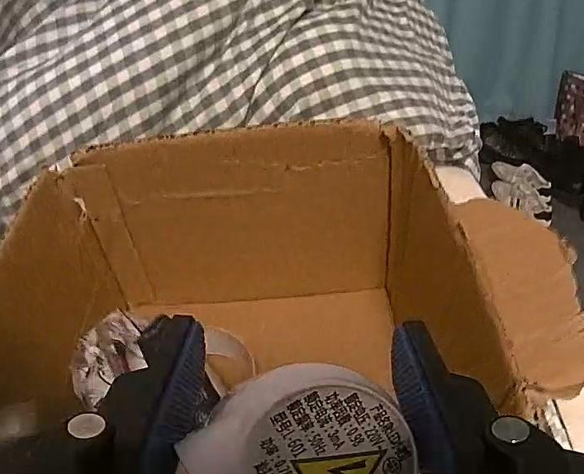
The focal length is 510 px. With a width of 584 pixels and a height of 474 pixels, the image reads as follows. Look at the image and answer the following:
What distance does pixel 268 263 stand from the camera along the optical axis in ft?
1.210

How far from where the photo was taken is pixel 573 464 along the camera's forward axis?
0.072 meters

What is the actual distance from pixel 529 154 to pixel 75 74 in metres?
1.503

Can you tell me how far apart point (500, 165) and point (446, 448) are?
1554 millimetres

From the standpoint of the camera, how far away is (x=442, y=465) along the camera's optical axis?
0.266 ft

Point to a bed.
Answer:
[382,116]

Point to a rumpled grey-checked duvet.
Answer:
[101, 31]

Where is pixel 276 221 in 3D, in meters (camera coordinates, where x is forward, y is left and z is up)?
(0.345, 0.011, 0.010)

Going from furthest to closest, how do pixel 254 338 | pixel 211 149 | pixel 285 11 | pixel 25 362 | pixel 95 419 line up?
pixel 285 11
pixel 254 338
pixel 211 149
pixel 25 362
pixel 95 419

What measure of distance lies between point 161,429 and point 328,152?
24.8cm

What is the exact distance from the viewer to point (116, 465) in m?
0.075

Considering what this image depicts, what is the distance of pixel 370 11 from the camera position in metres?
0.472

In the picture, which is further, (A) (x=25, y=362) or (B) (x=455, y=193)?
(B) (x=455, y=193)

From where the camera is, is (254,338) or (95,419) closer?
(95,419)

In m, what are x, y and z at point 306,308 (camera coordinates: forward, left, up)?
(0.384, -0.011, -0.054)

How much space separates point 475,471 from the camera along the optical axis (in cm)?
7.4

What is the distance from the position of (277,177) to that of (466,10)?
51.35 inches

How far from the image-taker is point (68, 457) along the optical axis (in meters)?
0.070

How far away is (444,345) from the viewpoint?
0.793 ft
